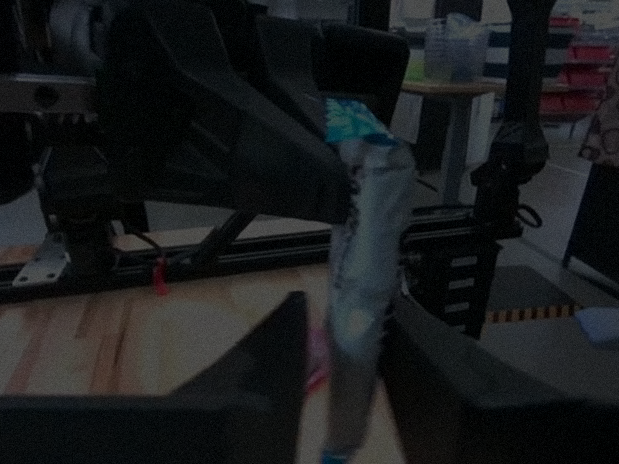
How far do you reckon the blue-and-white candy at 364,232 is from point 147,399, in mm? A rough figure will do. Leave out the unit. 54
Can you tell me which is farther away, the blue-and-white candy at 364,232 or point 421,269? point 421,269
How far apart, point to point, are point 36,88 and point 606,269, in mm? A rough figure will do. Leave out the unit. 2588
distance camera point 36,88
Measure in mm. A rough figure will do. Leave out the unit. 114
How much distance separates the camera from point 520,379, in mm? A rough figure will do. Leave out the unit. 63
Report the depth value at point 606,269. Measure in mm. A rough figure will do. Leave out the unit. 2137
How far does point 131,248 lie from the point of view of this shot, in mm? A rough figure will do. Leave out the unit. 596
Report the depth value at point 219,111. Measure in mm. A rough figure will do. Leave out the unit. 105
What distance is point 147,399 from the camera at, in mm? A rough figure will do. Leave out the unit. 35
